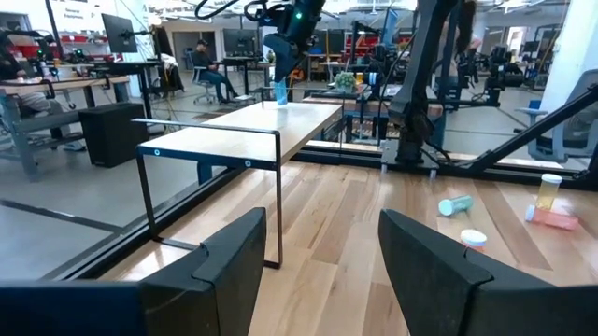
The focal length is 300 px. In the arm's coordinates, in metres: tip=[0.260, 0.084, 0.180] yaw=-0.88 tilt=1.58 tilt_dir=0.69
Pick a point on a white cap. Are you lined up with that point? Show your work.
White cap: at (474, 238)
Going straight down, the gripper lands: below the image
Offset right in the image ≈ 0.184 m
Offset up in the image ≈ 0.199 m
Image right, in the arm's axes = (cos(yaw), sin(yaw)) = (cos(-0.88), sin(-0.88)) = (0.637, -0.771)
Image up, in the arm's axes = (-sin(yaw), cos(yaw)) = (0.771, 0.637)
Move = offset right × image right + offset up × image up = 0.184 × (0.637, -0.771) + 0.199 × (0.771, 0.637) = (0.271, -0.015) m
Target = tip + move = (0.260, 0.084) + (0.271, -0.015) = (0.531, 0.069) m
Length of the move = √(0.271² + (-0.015)²) = 0.271 m
Lined up (within 0.02 m)? 0.271 ≥ 0.02, so no
